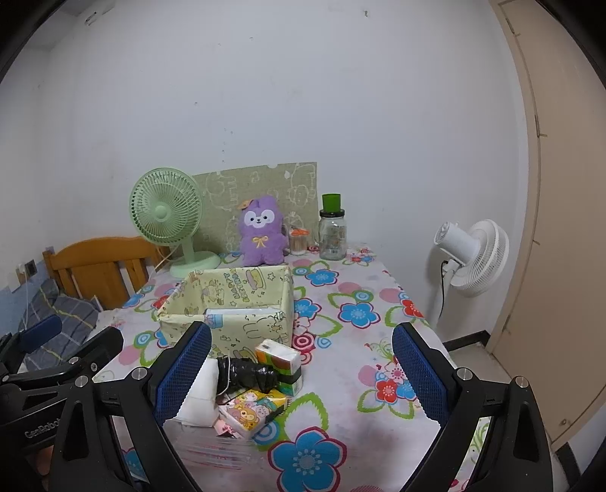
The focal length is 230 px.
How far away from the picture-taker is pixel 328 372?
1.020 ft

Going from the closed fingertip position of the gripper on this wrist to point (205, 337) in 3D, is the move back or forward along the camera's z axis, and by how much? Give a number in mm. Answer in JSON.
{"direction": "back", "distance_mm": 25}

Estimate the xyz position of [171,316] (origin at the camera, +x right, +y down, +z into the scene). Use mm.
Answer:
(-185, 82, 289)

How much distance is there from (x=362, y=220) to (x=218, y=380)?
0.683m

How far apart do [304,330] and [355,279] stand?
220 millimetres

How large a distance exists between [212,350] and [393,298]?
0.374m

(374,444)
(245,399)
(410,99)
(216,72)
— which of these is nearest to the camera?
(374,444)

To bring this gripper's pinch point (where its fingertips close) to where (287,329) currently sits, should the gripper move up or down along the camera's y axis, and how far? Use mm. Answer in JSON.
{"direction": "down", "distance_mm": 60}

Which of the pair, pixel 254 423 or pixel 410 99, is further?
pixel 410 99

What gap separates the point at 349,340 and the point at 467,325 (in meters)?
1.121

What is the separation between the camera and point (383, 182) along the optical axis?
739 millimetres

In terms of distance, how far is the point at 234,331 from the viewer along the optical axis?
298mm

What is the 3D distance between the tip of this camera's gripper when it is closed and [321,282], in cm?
43.7

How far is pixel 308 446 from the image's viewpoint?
0.664 feet

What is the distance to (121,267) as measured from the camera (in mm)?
794

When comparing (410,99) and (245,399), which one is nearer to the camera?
(245,399)

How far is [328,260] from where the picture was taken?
2.226 feet

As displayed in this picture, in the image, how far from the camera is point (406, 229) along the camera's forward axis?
0.803 m

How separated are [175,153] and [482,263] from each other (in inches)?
42.66

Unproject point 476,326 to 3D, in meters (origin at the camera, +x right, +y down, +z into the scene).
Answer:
(1.042, 0.398, 1.054)

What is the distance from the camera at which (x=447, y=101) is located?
611mm

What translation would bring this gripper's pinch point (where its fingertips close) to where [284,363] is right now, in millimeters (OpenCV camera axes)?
(-20, 86, 126)

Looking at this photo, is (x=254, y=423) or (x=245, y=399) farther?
(x=245, y=399)

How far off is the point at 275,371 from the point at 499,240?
2.424 ft

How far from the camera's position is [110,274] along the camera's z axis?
78.0cm

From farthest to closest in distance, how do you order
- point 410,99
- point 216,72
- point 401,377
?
1. point 410,99
2. point 216,72
3. point 401,377

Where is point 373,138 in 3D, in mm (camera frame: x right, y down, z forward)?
(242, -405, 680)
